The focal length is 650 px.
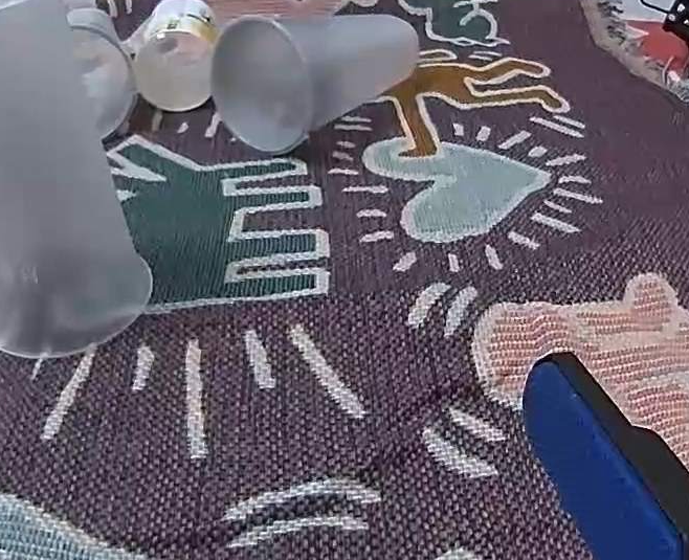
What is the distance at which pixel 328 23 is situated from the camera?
38.6 cm

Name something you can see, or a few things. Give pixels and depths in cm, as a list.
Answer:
- woven patterned blanket [347, 314]: 27.4 cm

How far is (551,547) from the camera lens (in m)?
0.192

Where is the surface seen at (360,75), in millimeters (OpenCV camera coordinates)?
(12, -129, 396)

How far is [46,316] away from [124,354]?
1.43 inches

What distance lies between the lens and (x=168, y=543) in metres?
0.192

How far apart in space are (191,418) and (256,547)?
61mm

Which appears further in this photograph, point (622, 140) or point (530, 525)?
point (622, 140)

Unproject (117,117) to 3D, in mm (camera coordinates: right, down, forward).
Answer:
(-148, -105, 396)

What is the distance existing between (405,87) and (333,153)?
0.116 metres

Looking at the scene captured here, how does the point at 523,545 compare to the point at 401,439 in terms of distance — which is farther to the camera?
the point at 401,439

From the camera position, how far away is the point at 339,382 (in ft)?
0.817

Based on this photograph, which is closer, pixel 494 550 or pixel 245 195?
pixel 494 550

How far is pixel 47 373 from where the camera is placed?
0.798ft

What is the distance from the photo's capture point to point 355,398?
9.48 inches

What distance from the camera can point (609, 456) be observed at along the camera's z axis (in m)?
0.085

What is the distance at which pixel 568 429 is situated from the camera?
0.324 ft

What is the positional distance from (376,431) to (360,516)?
35 millimetres
